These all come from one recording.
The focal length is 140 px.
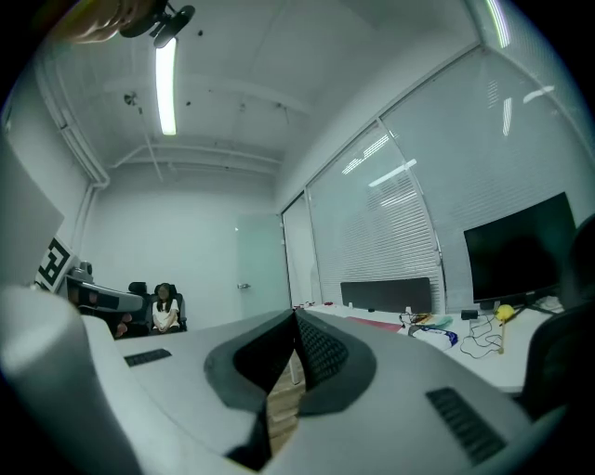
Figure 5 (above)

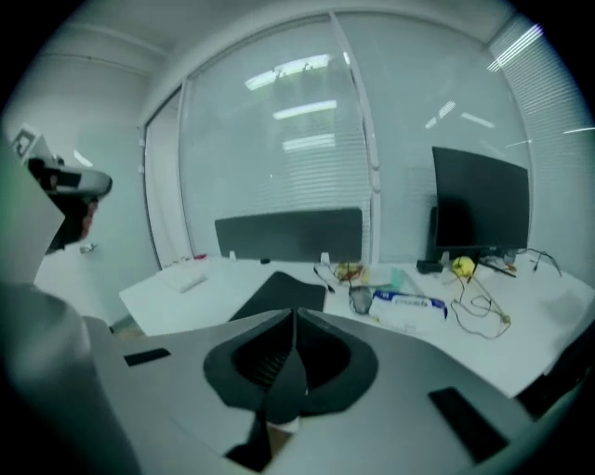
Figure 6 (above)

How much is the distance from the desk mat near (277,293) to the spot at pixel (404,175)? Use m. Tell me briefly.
It comes to 0.68 m.
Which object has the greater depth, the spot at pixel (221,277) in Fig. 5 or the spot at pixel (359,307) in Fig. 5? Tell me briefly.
My answer is the spot at pixel (221,277) in Fig. 5.
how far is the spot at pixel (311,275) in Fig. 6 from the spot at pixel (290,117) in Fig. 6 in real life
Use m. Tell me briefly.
The distance is about 0.73 m.
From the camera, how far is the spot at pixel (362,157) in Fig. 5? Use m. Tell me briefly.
About 1.13 m from the camera.
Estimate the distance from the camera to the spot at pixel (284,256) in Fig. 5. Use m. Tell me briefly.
About 2.47 m from the camera.
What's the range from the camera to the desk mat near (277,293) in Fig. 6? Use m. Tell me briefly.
Approximately 0.44 m.
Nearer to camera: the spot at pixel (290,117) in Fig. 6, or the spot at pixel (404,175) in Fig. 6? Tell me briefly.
The spot at pixel (404,175) in Fig. 6 is closest.
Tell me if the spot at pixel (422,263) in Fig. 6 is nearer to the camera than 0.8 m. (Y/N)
Y.
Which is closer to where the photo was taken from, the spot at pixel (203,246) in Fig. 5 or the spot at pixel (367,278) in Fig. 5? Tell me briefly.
The spot at pixel (367,278) in Fig. 5 is nearer.
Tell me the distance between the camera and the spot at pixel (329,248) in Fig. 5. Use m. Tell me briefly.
The depth is 1.52 m.
